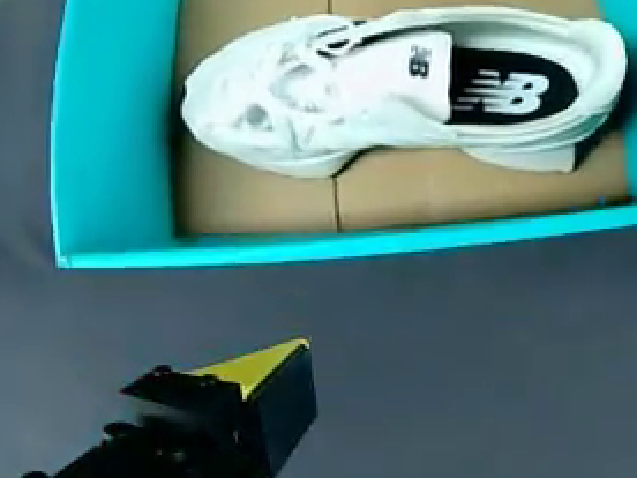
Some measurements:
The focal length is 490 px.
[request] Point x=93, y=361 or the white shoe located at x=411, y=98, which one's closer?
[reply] white shoe located at x=411, y=98
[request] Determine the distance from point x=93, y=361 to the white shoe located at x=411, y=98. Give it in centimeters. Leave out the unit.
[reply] 40.1
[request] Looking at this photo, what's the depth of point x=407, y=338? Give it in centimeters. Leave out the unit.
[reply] 34.6
